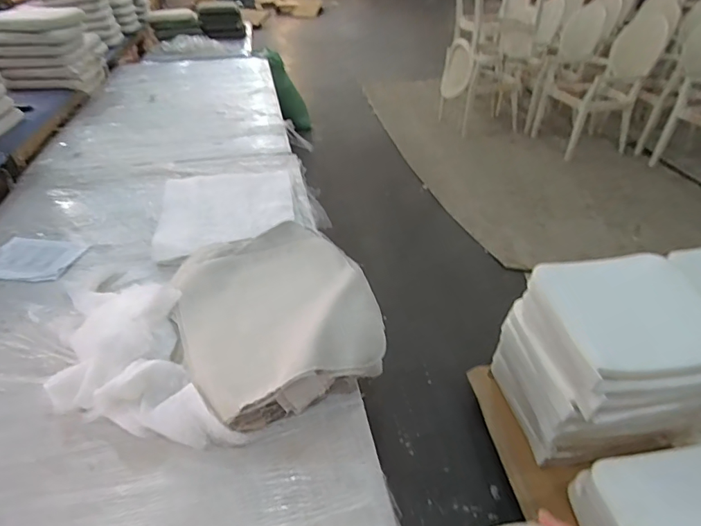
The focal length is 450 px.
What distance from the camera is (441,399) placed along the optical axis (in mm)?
1767

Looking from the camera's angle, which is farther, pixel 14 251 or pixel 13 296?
pixel 14 251

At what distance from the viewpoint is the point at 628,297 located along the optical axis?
149.7 cm

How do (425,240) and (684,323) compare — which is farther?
(425,240)

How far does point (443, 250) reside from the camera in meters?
2.59

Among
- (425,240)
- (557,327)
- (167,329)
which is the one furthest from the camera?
(425,240)

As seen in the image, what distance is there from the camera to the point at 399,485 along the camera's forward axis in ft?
4.96

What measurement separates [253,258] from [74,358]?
0.50 metres

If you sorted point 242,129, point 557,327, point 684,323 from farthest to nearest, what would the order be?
1. point 242,129
2. point 684,323
3. point 557,327

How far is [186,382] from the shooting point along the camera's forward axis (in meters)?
0.98

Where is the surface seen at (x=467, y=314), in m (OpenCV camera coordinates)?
(0.617, 0.271, 2.408)

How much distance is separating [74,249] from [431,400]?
4.610 ft

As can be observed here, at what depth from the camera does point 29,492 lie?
0.86 m

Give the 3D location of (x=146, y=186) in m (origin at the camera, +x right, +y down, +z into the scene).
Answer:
(-0.857, -0.322, 1.850)

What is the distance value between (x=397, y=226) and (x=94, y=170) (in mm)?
1594

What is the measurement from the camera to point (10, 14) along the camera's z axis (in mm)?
2140

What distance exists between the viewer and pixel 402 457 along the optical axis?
1.58 meters

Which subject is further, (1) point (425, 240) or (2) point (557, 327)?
(1) point (425, 240)

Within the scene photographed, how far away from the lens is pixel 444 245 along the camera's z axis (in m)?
2.61

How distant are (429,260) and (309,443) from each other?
1.74 meters

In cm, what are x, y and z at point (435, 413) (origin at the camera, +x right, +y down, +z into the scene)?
(31.9, 57.0, 172.0)

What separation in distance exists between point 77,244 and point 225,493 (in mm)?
1109

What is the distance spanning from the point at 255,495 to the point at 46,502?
0.41m
